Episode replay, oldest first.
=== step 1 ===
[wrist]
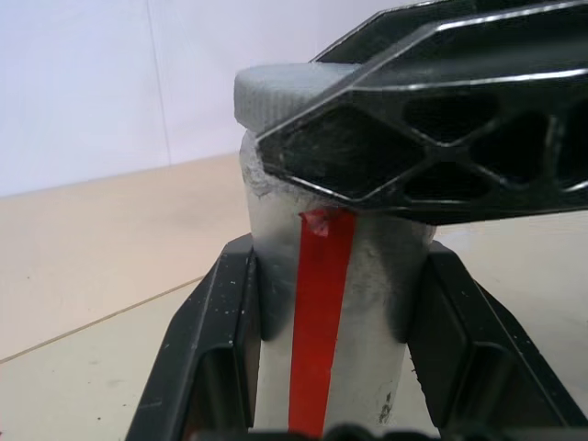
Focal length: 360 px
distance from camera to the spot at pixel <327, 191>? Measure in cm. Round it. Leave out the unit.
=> 6
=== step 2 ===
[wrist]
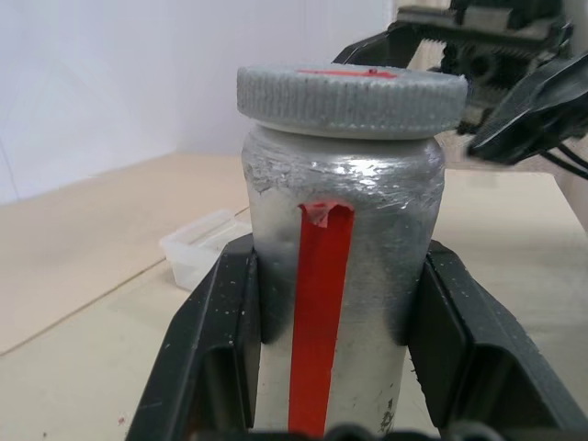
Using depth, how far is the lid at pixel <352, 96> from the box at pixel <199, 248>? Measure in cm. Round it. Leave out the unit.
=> 24
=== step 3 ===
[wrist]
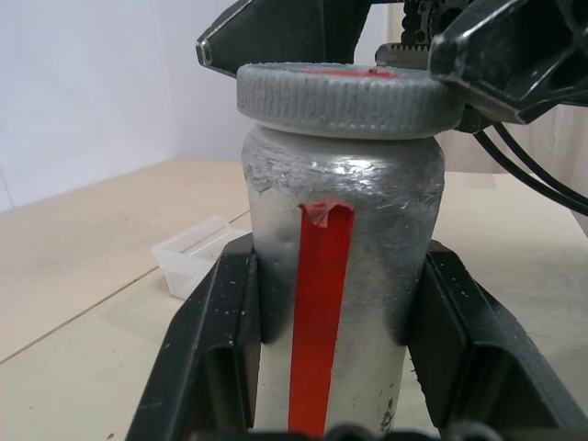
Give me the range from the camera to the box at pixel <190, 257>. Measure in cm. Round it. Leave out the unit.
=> 28
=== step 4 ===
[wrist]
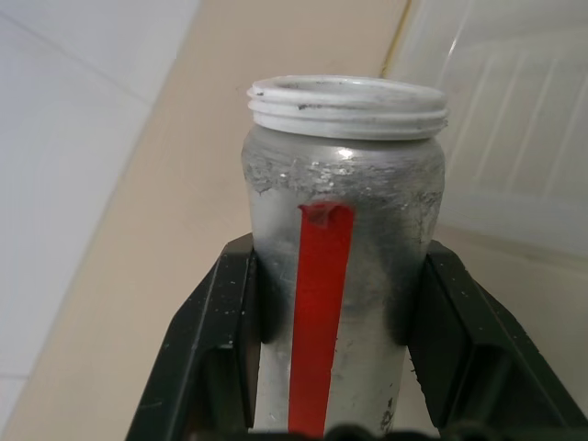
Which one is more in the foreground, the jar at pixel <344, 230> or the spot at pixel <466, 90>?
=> jar at pixel <344, 230>
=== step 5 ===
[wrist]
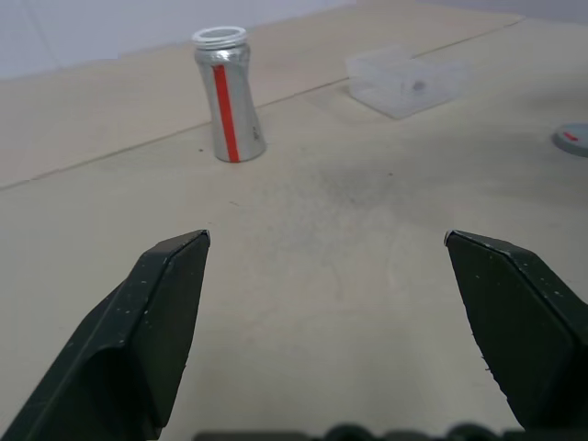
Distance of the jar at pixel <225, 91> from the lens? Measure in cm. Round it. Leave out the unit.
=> 30
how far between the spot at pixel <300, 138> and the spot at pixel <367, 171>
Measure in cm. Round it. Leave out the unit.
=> 9
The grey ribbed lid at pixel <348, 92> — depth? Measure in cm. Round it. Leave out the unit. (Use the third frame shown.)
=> 6
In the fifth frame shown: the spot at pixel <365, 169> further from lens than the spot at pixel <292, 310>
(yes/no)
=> Yes
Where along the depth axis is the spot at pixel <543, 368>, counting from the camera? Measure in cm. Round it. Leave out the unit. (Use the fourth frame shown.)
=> 6
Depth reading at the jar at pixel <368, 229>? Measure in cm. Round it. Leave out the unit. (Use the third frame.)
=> 6
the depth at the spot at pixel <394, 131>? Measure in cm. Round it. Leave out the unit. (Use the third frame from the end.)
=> 6
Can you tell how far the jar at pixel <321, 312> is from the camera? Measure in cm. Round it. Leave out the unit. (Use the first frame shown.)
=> 7
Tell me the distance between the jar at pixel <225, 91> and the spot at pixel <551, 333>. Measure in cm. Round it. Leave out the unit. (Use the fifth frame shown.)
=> 29
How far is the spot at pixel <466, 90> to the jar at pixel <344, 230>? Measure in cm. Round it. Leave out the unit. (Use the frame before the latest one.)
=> 13
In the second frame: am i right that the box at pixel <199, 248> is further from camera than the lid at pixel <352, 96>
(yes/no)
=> Yes
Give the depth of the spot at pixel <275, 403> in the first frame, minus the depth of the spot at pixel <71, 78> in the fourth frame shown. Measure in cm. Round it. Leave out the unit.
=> -34
